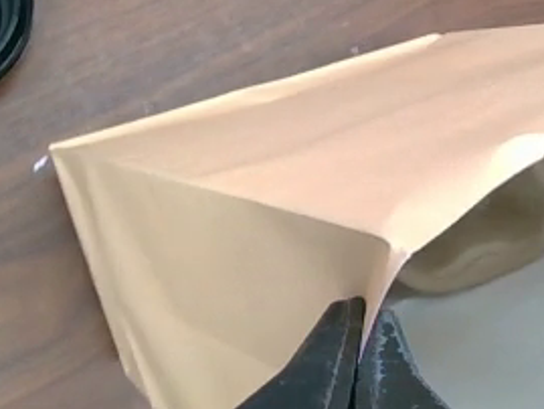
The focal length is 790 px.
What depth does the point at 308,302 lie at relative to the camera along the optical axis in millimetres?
165

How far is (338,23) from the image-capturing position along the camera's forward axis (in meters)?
0.438

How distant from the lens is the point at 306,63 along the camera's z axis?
1.418 ft

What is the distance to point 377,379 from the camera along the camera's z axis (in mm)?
102

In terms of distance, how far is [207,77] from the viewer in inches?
16.48

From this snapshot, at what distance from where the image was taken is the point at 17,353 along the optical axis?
391mm

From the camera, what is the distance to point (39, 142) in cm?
39.7

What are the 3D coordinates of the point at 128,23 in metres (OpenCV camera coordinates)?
(-0.070, -0.091, 0.410)

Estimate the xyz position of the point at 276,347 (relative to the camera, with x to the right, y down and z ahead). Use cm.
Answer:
(0.1, 3.3, 18.9)

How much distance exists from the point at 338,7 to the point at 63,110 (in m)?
0.155

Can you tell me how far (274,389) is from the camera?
100 mm

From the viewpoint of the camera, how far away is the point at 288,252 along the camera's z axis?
16.7cm

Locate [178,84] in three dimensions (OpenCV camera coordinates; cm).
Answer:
(-4.6, -6.2, 41.5)
